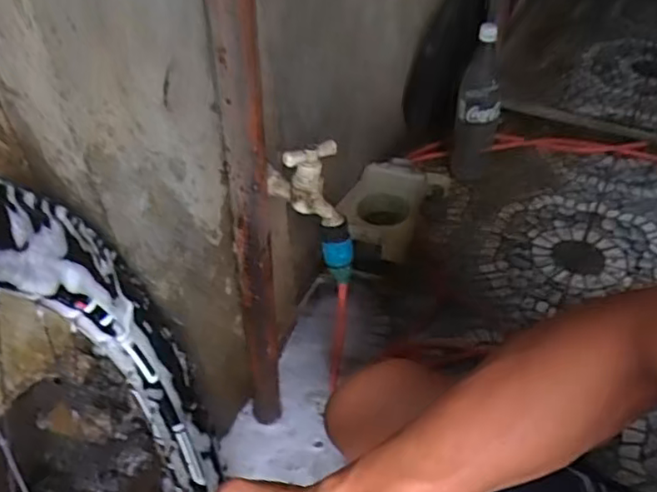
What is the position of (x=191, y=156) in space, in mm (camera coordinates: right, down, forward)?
(-144, -94, 650)

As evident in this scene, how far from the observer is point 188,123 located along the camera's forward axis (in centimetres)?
63.3

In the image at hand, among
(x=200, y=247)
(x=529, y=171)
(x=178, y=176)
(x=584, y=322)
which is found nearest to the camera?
(x=584, y=322)

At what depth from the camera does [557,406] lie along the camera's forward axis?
0.380m

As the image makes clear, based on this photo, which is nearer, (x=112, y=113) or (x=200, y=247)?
(x=112, y=113)

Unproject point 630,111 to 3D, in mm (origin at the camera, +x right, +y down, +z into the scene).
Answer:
(728, -325, 1535)

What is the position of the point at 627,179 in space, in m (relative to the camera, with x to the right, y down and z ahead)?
(0.633, -0.141, 1.344)

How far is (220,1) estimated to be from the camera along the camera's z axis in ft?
1.722

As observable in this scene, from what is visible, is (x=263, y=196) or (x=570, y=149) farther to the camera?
(x=570, y=149)

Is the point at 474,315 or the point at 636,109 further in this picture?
the point at 636,109

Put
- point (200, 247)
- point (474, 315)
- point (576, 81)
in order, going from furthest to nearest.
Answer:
point (576, 81) → point (474, 315) → point (200, 247)

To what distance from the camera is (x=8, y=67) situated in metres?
0.495

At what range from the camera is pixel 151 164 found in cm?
59.7

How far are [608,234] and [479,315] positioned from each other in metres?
0.348

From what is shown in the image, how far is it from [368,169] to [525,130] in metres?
0.497

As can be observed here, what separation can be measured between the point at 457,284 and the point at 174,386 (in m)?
0.640

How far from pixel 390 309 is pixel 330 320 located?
0.110m

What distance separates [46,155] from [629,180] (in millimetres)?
1191

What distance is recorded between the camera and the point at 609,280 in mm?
1127

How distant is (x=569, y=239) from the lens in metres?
1.218

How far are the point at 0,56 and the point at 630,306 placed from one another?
19.55 inches

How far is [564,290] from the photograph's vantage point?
1.115 metres

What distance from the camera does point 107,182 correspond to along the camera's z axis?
551mm
